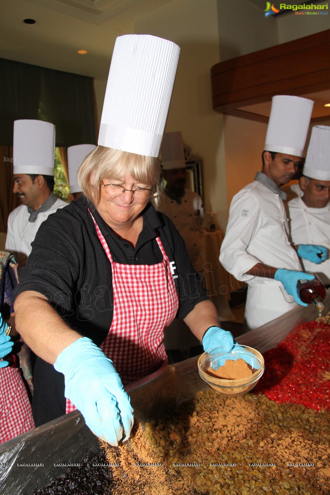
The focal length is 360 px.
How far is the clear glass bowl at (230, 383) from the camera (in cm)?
98.9
